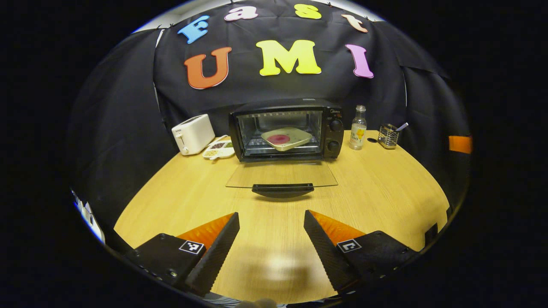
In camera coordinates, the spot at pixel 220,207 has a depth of 286 mm.
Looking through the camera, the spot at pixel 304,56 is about 533 mm away.
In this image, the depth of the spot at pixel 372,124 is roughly 684 mm.
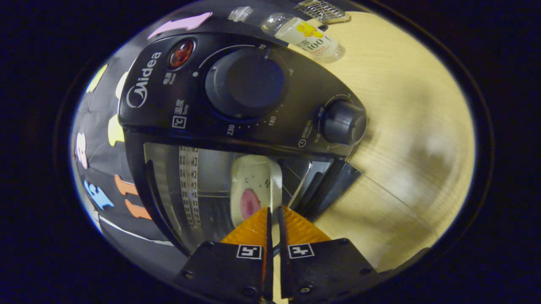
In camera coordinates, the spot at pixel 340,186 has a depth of 121 mm.
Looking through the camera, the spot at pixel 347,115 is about 73 mm away.
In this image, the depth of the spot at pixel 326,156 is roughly 108 mm.
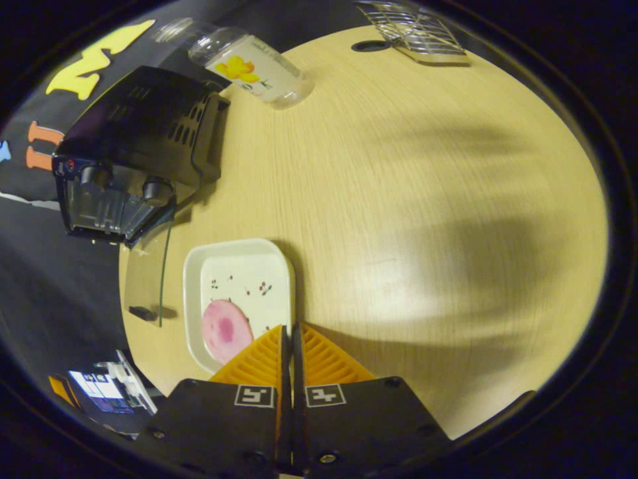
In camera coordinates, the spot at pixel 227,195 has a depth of 211 mm.
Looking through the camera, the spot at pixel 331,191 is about 149 mm away.
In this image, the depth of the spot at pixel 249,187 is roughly 194 mm.
